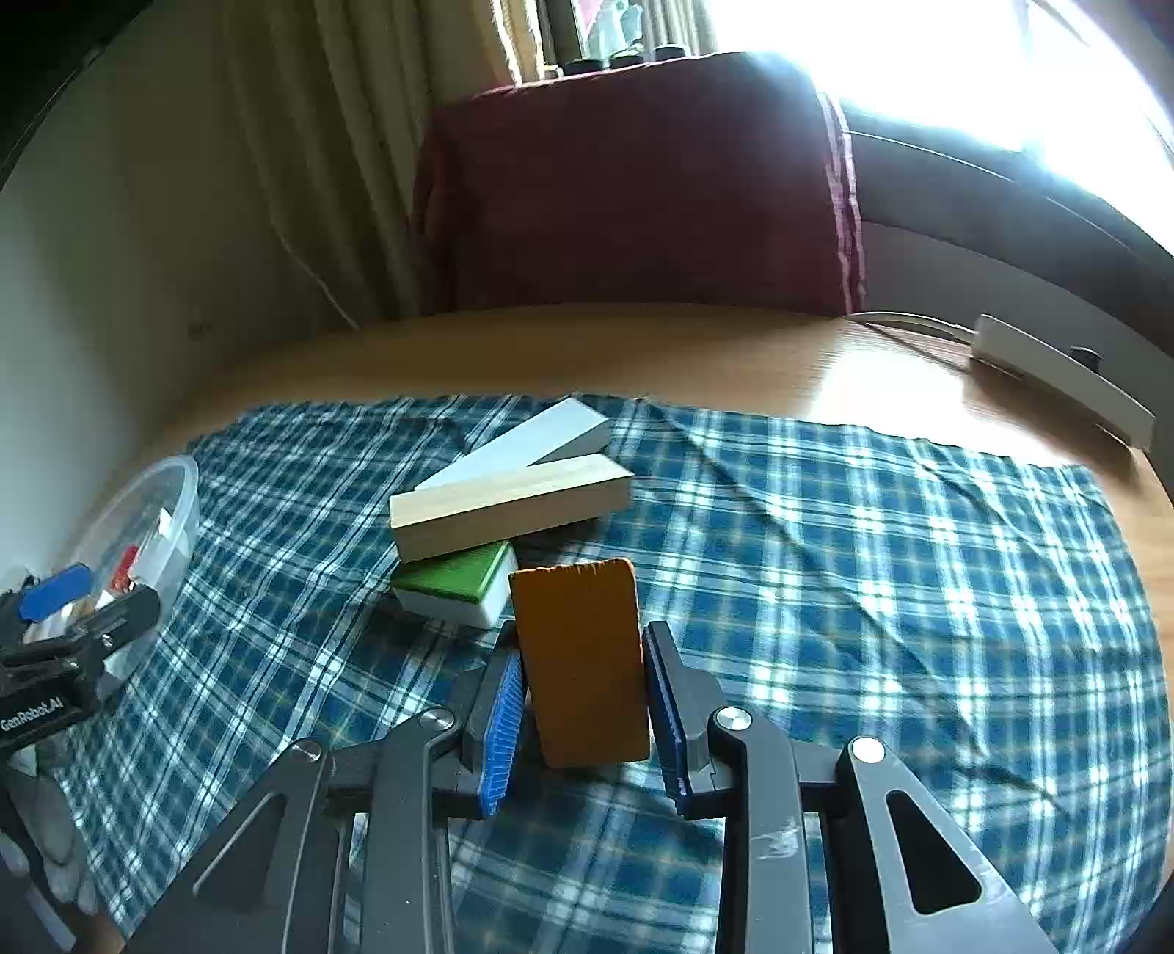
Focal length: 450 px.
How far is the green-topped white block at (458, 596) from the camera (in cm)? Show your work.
Real span ≈ 2.5 cm
Opposite edges: (449, 555), (465, 626)
Apparent span = sqrt((465 - 449)^2 + (626 - 555)^2) = 73 px
Depth = focal length * real span / apparent span = 450 * 2.5 / 73 = 15.4 cm
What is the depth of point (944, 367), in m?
0.224
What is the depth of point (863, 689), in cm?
11.4
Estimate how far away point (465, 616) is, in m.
0.148
